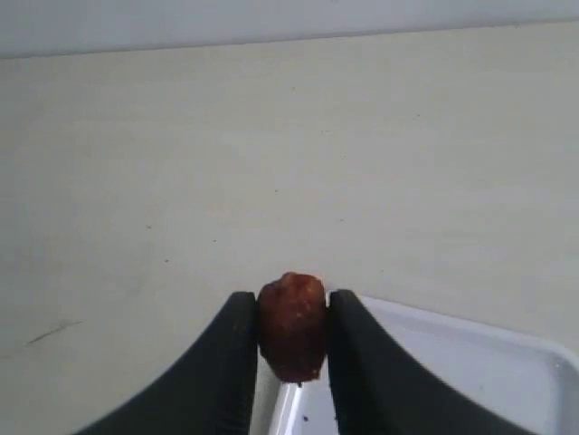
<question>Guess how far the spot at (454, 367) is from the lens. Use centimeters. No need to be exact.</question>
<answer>31</answer>
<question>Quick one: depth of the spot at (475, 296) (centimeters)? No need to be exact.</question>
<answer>32</answer>
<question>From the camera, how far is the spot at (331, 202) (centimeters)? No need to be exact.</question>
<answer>39</answer>
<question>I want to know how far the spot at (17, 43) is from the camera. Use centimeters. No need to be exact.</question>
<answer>64</answer>
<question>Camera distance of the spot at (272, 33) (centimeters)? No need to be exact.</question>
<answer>49</answer>
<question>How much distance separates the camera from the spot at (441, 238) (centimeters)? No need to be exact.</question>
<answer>34</answer>
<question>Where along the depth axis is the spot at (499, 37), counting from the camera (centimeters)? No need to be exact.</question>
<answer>39</answer>
